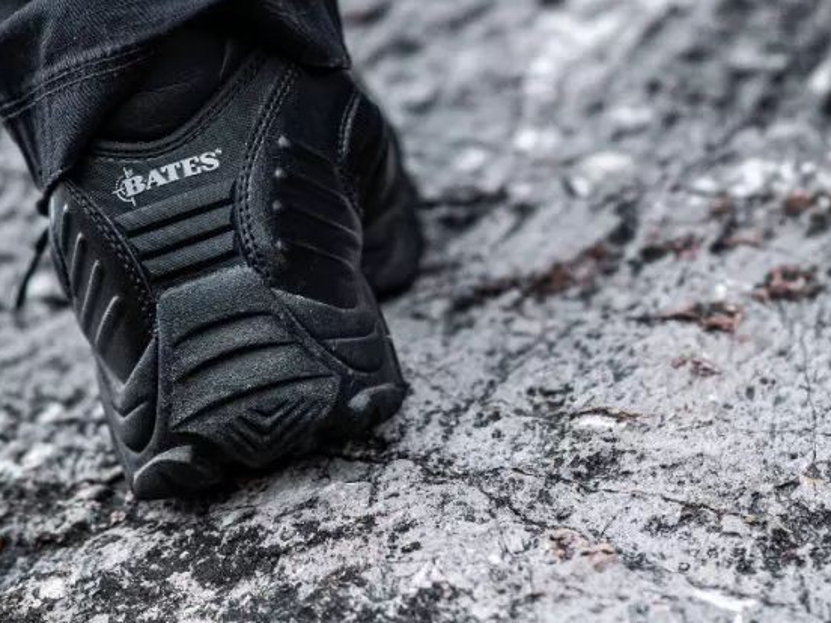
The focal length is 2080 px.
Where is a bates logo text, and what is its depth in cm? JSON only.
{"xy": [164, 175], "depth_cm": 78.0}
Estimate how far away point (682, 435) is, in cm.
80.0
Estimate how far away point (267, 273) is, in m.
0.78
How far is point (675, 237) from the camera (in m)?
0.95
